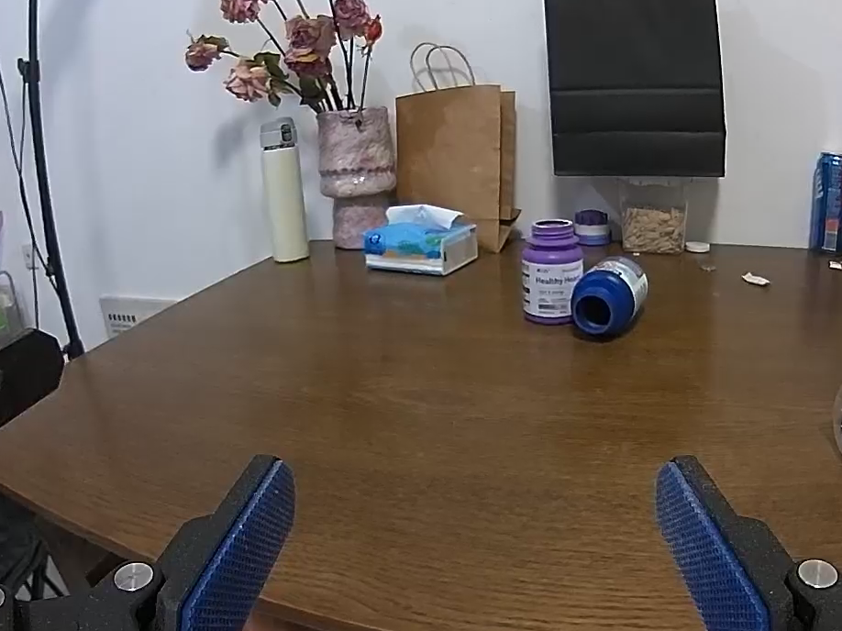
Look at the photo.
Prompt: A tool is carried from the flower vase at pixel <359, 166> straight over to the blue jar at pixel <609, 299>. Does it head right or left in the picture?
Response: Right

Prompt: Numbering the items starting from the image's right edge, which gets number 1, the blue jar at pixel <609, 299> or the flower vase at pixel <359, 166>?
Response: The blue jar

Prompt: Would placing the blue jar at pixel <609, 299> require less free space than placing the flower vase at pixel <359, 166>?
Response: Yes

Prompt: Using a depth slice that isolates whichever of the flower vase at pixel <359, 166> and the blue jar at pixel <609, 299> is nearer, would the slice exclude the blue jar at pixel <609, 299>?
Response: No

